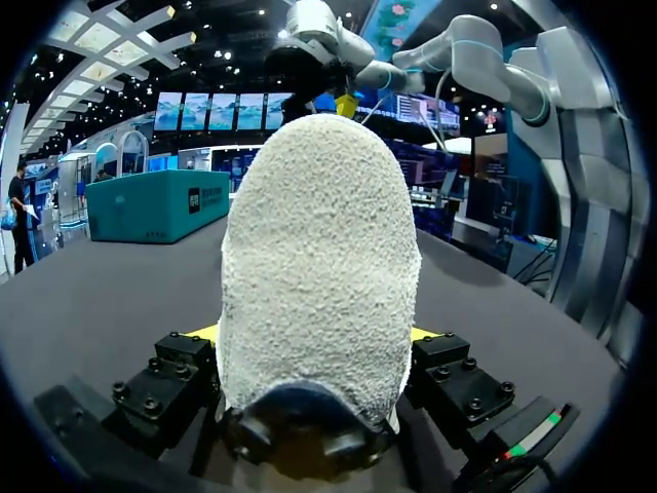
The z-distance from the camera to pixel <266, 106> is 426.5 cm.
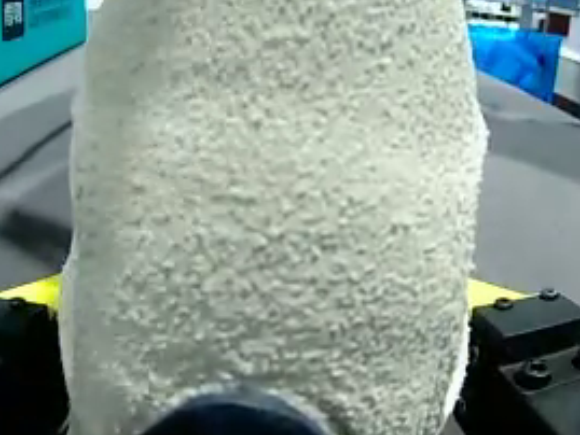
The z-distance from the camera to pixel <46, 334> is 7.6 cm.
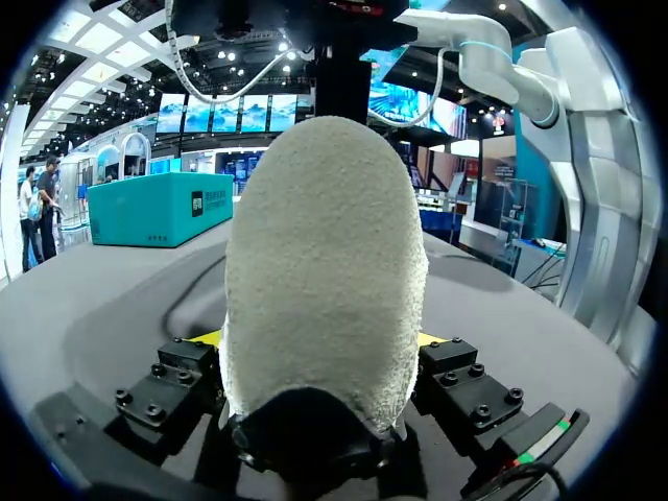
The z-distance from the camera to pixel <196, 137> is 400.8 cm.
